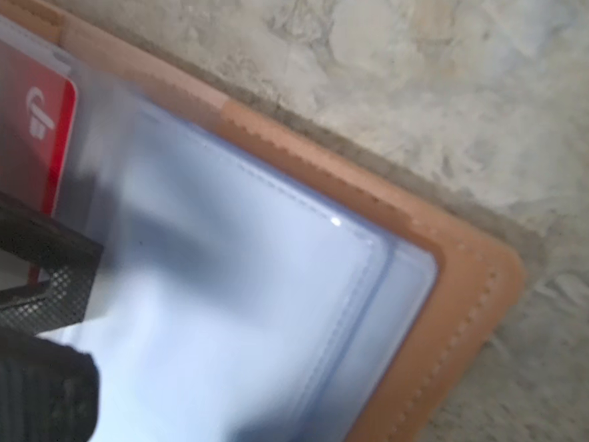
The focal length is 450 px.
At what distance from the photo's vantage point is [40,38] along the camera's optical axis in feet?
0.334

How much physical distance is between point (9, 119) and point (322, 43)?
0.278 ft

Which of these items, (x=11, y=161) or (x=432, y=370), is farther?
(x=11, y=161)

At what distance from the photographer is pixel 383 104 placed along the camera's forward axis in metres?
0.080

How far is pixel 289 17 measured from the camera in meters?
0.082

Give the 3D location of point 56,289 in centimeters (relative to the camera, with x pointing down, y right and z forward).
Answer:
(1.5, -5.7, 10.1)

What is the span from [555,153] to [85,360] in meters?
0.081

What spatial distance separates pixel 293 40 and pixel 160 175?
3.9 centimetres

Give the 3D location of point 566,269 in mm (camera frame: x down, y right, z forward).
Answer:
(7, 42, 76)

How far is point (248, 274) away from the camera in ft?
0.304

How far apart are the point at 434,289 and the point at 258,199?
0.036 metres

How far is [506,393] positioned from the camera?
0.272 feet

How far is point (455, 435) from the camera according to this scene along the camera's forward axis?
0.287 ft

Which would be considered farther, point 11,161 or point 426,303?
point 11,161

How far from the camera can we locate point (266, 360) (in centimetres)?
9.5

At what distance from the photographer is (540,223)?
7.6cm

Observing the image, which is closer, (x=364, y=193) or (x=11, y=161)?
(x=364, y=193)

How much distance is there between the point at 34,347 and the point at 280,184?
5.0 cm

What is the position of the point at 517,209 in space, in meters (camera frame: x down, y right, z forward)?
(-0.002, 0.035, 0.076)

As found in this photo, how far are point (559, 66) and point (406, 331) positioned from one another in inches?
1.82

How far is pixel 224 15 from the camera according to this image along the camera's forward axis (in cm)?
8.6
